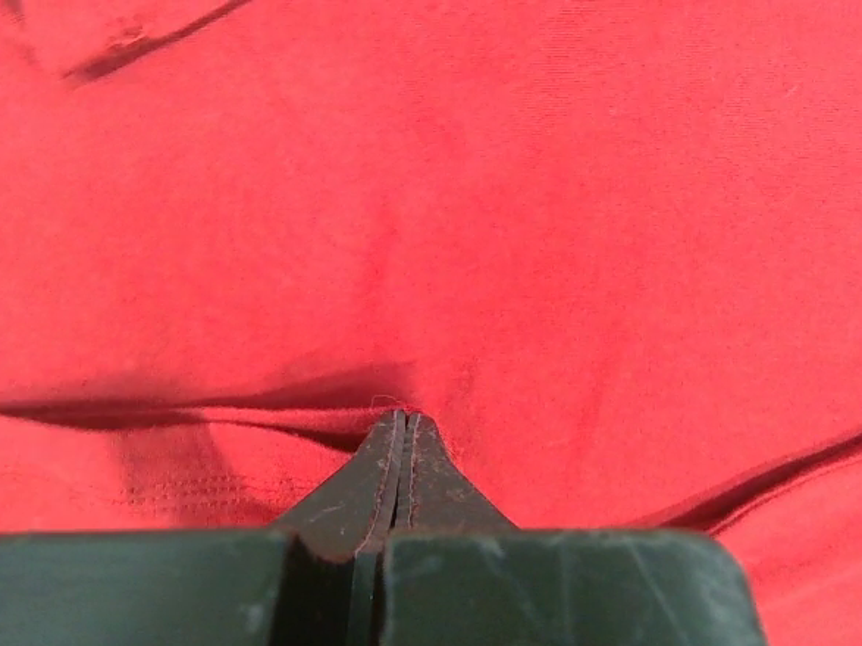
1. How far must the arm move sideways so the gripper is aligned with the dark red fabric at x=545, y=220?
0.039 m to the right
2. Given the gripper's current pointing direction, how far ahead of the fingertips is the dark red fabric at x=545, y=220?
~0.054 m
